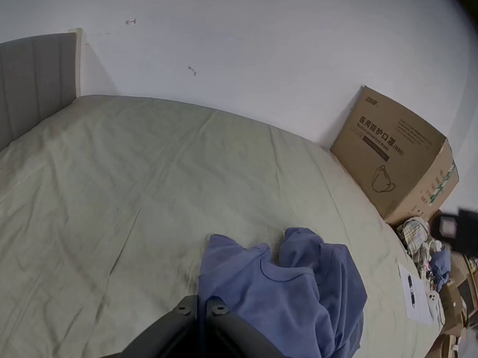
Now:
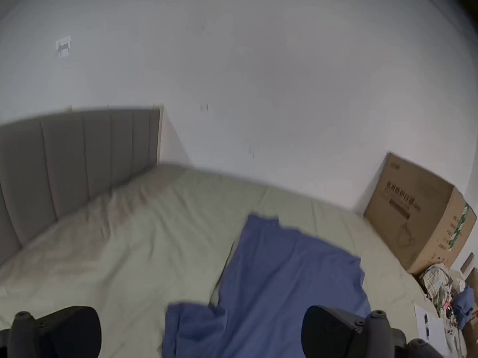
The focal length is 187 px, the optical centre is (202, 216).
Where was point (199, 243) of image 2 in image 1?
[96, 193]
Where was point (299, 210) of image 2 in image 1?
[254, 137]
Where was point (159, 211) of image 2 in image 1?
[55, 156]
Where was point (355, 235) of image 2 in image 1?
[325, 171]
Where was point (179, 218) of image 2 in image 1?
[78, 159]
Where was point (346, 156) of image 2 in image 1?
[313, 81]
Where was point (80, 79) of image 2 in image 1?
out of view
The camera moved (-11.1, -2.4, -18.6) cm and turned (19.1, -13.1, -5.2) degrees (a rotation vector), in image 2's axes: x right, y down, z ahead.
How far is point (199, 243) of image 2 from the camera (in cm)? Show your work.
Match in image 1: (96, 193)
Lens distortion: too large to triangulate
Estimated depth: about 52.8 cm
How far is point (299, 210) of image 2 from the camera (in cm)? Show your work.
Match in image 1: (254, 137)
Lens distortion: too large to triangulate
Estimated depth: about 84.0 cm
